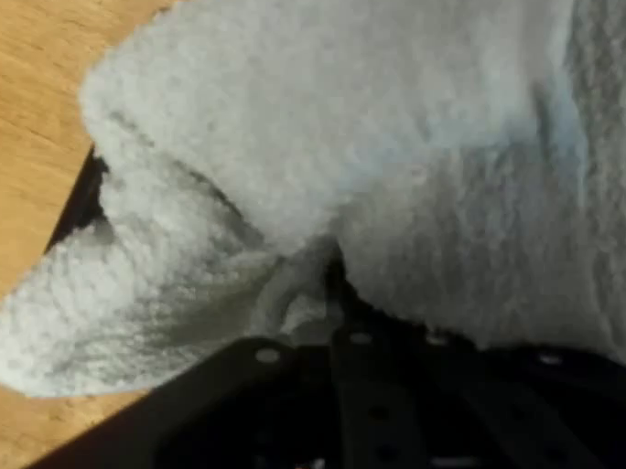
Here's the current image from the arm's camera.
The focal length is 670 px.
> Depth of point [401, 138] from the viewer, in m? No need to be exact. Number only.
0.12
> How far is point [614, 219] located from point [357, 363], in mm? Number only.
50
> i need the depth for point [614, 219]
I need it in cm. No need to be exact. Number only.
12
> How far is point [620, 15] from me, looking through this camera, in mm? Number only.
117
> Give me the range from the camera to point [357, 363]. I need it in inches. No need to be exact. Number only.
5
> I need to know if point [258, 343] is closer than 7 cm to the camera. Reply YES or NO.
NO
